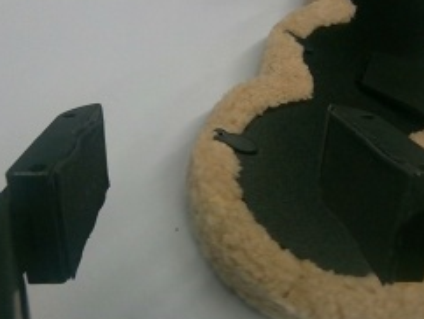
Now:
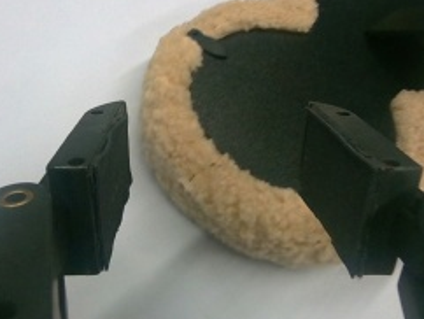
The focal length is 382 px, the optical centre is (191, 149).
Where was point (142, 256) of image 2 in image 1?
[162, 315]
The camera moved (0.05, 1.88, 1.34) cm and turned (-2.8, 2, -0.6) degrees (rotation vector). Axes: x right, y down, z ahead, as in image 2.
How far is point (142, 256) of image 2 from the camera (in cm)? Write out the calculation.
Match in image 1: (162, 315)
Lens distortion: small
With the camera's turn undone = (162, 315) rotated by (2.8, -2, 0.6) degrees = (148, 293)
Parallax in y = 293 - 256 = 37 px
Pixels from centre = 293 - 149 = 144 px
Depth = (focal length * move down - pixels from centre * move ahead) / parallax = (382 * 1.88 - 144 * 1.34) / 37 = (718.16 - 192.96) / 37 = 525.2 / 37 = 14.2 cm
